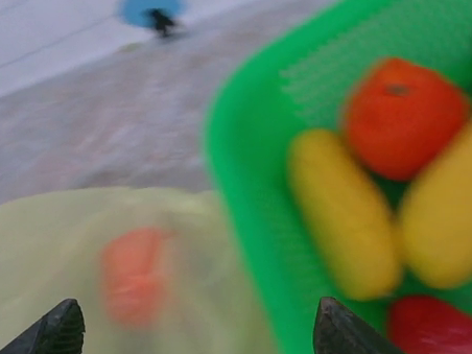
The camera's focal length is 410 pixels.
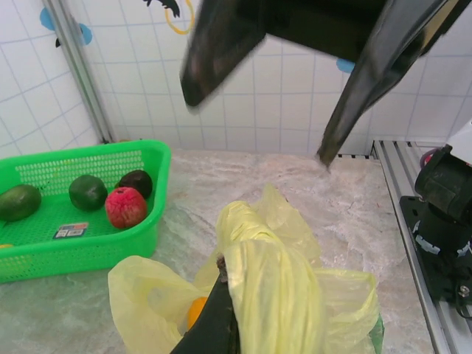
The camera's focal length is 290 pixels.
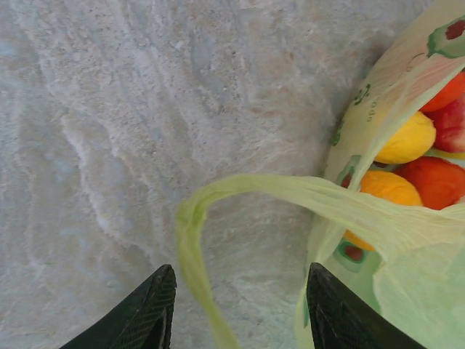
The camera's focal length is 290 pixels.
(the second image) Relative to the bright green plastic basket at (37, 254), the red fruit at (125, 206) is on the right in the image.
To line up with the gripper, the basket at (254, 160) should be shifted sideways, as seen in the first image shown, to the left.
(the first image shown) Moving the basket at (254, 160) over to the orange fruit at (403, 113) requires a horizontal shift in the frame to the right.
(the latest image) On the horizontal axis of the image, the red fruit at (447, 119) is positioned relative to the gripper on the right.
